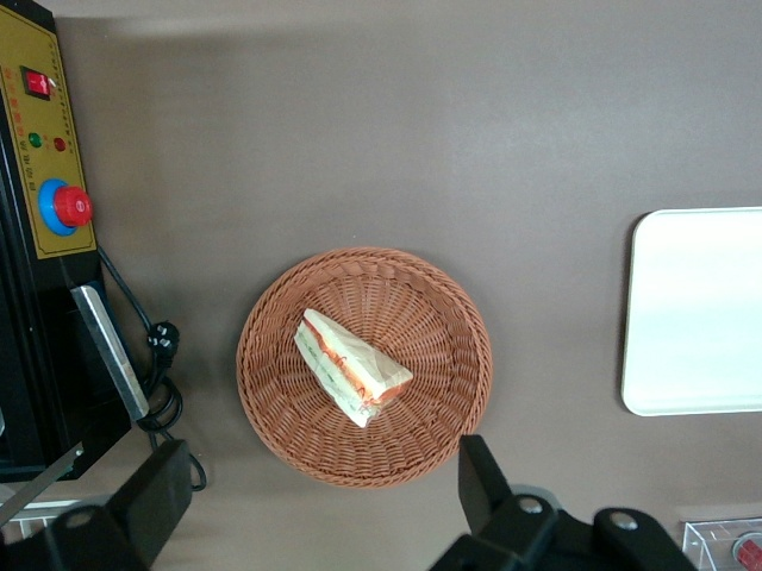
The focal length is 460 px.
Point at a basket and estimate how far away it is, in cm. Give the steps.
Position in the image: (400, 303)
Edges: (237, 367), (492, 367)
Apparent span = 492 - 237 = 255 px
Real span ≈ 29.1 cm
Distance from the camera = focal length × real span / apparent span = 460 × 29.1 / 255 = 52.5 cm
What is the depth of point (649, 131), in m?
0.536
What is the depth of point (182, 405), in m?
0.589
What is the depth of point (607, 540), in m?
0.094
